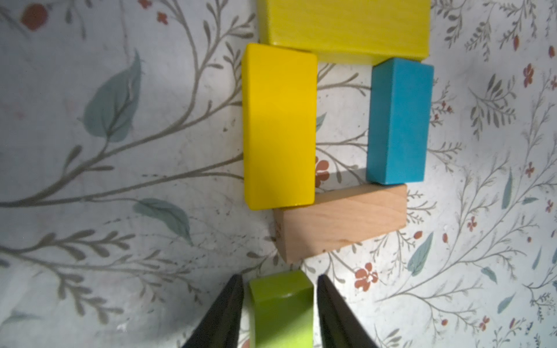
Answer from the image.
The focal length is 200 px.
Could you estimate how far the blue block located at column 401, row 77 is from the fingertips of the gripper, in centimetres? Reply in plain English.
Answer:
Distance from the fingertips to the blue block located at column 401, row 77: 11.4 cm.
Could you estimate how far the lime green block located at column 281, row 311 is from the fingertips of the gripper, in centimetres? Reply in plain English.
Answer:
Distance from the fingertips to the lime green block located at column 281, row 311: 1.0 cm.
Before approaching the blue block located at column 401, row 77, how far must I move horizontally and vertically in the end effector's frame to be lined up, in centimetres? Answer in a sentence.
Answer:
Shift 6.2 cm to the right and 8.4 cm up.
